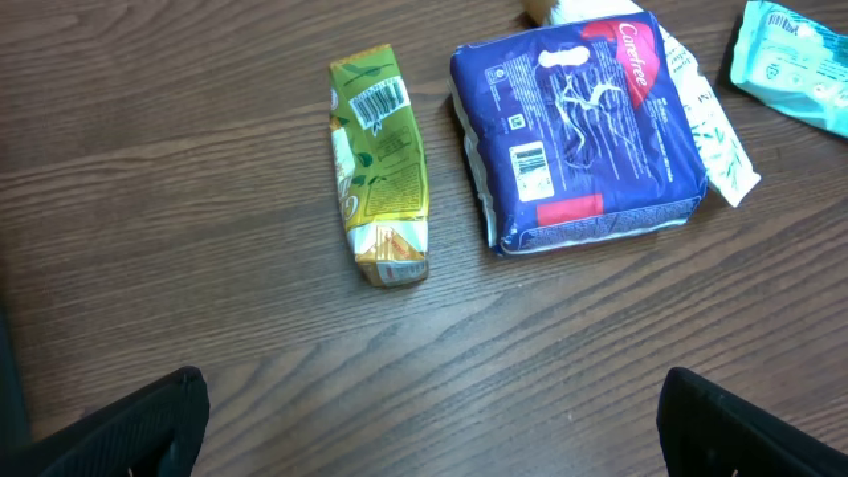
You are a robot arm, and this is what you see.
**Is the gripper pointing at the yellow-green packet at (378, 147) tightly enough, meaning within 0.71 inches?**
no

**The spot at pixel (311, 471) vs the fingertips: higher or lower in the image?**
The spot at pixel (311, 471) is lower in the image.

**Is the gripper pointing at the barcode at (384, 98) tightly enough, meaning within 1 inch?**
no

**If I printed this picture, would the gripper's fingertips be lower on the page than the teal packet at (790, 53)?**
Yes.

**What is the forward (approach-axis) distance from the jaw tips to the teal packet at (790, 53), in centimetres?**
That'd be 27.8 centimetres.

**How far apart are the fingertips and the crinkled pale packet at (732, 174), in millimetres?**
Around 268 millimetres to the crinkled pale packet at (732, 174).

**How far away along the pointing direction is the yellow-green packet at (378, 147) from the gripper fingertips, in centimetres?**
Around 17.7 centimetres forward.

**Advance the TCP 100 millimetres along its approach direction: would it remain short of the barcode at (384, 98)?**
yes

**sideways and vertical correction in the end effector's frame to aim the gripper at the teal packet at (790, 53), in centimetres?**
To line the gripper up with the teal packet at (790, 53) in its own frame, it should move 27.3 centimetres right and 5.7 centimetres up.

